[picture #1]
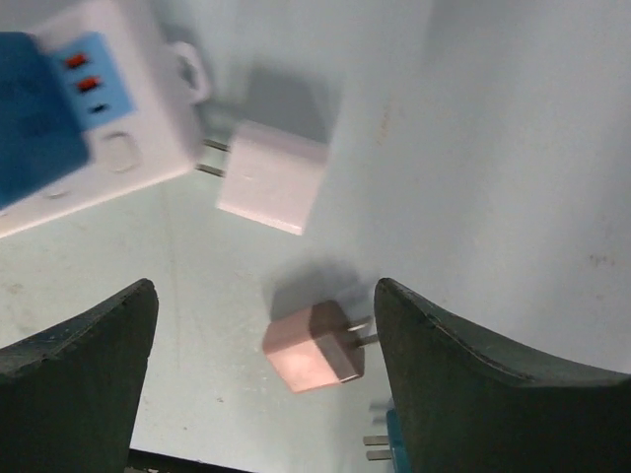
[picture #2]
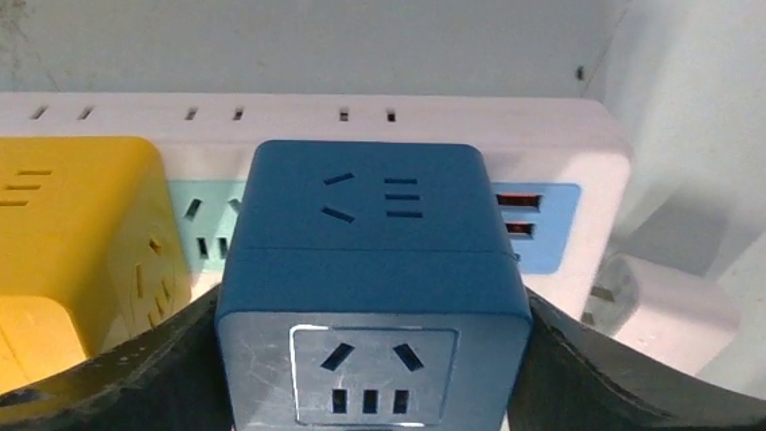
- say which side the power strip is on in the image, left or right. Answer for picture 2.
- Right.
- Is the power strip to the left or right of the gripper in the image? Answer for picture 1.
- Left.
